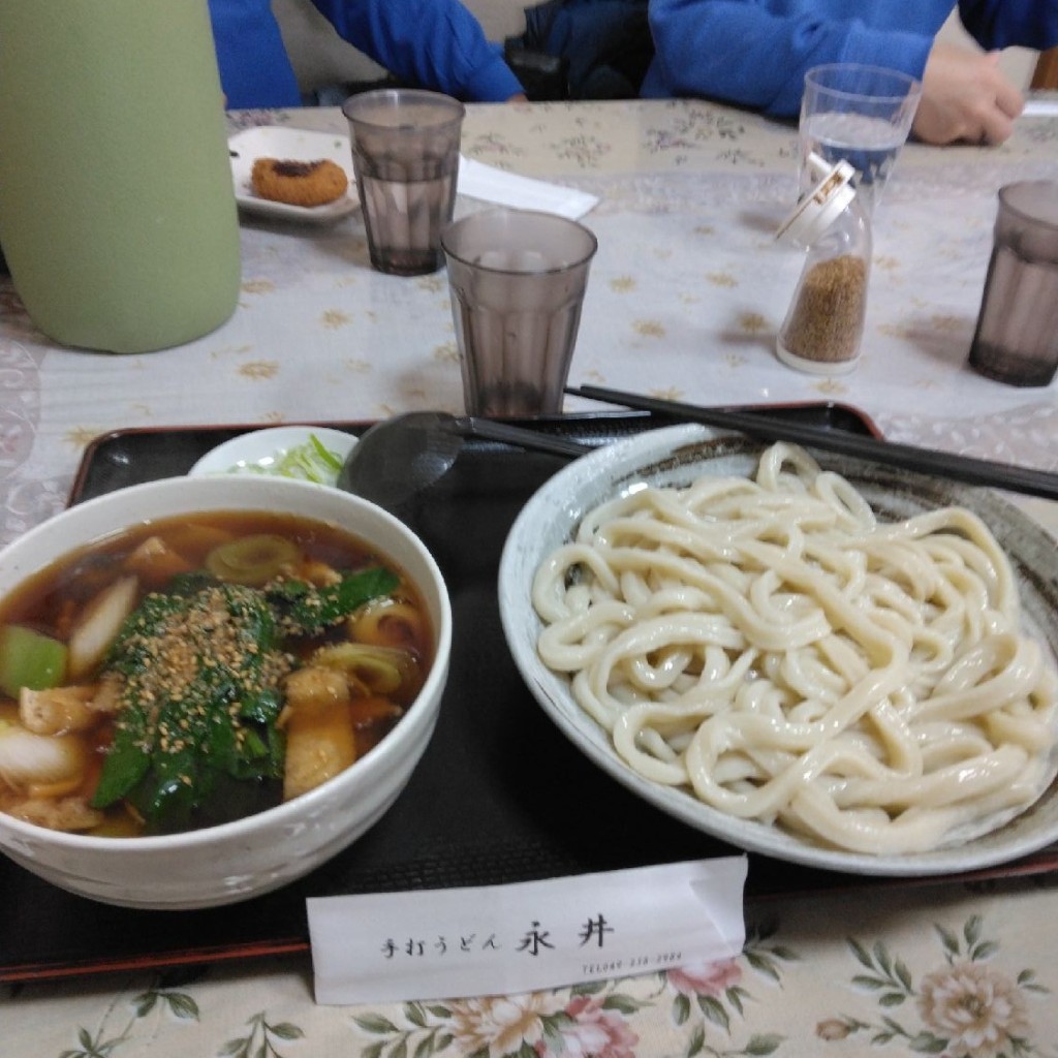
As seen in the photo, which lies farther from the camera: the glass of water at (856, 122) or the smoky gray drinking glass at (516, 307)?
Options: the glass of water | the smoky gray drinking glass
the glass of water

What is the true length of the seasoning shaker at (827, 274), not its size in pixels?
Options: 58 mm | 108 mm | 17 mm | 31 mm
108 mm

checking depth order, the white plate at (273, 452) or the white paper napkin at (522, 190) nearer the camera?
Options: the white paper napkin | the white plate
the white plate

